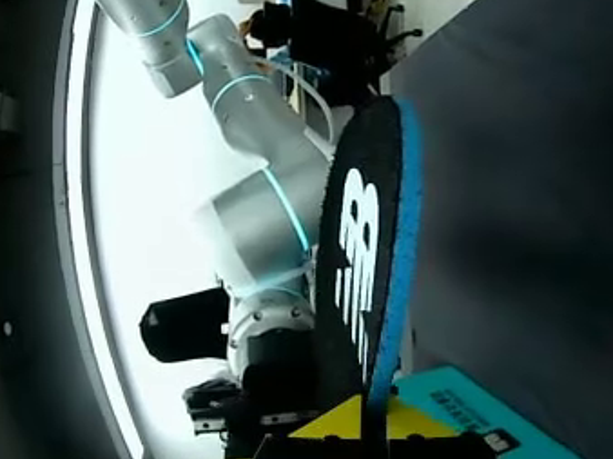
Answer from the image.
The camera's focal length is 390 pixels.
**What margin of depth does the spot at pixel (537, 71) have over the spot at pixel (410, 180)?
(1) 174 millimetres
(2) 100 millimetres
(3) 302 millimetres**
(3) 302 millimetres

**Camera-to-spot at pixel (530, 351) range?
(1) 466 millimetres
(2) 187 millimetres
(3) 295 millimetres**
(1) 466 millimetres

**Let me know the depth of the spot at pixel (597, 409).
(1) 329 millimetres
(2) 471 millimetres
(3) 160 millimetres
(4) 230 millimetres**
(1) 329 millimetres

